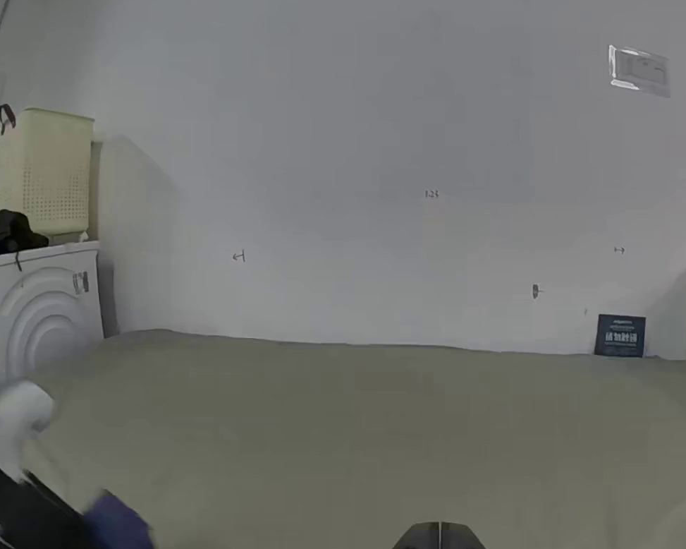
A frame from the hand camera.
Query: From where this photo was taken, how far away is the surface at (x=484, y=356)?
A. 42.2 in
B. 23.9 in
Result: A
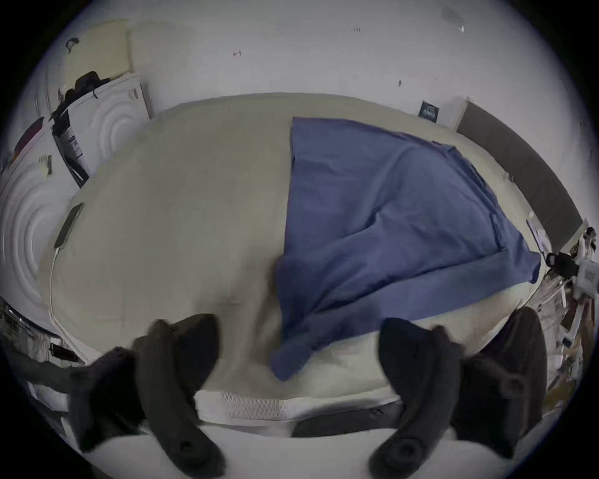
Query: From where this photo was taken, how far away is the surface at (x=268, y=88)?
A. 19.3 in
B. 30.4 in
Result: B
